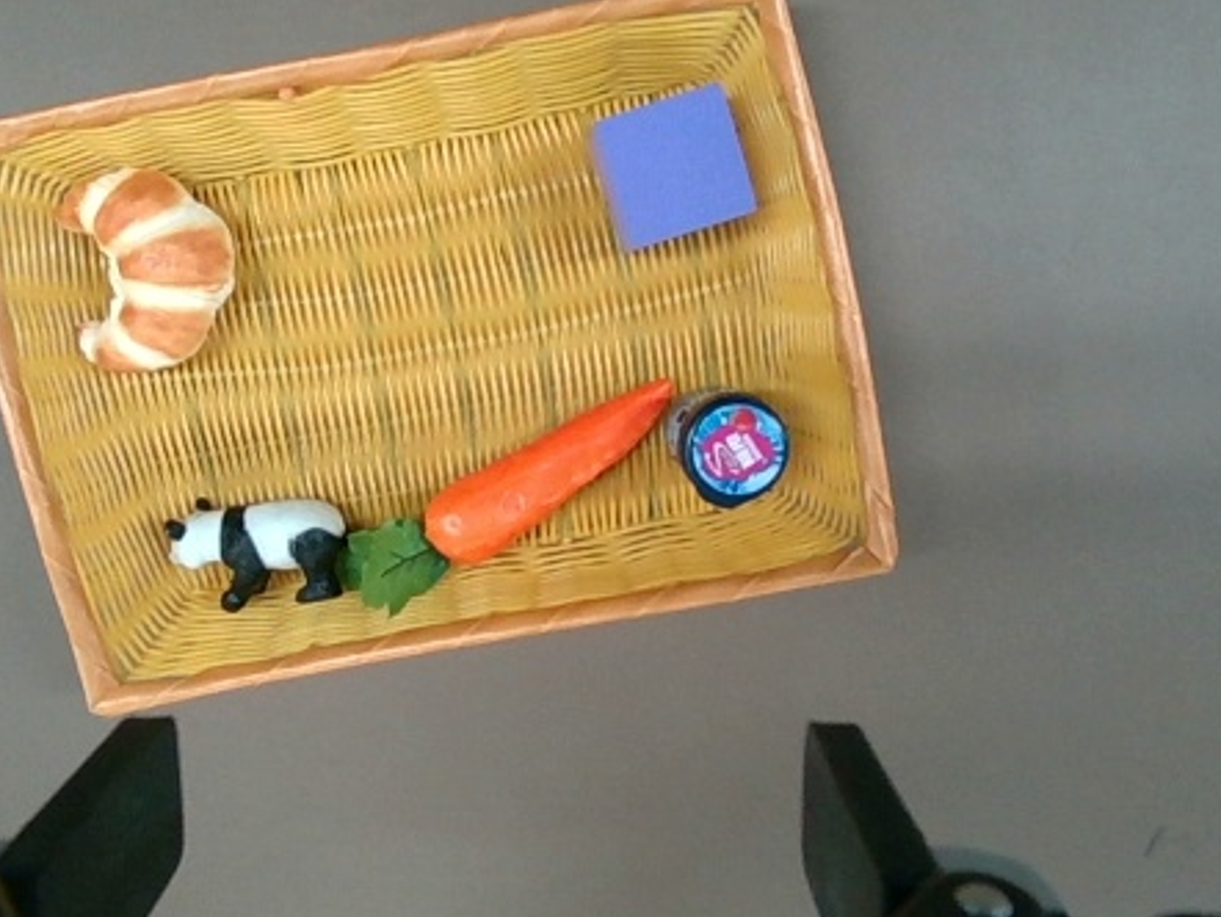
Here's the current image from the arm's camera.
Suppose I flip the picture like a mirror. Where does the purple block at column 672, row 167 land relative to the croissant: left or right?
Left.

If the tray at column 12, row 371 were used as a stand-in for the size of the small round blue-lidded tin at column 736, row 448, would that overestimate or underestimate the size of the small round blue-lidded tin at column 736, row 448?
Overestimate.

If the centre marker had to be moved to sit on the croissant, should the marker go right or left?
Left.

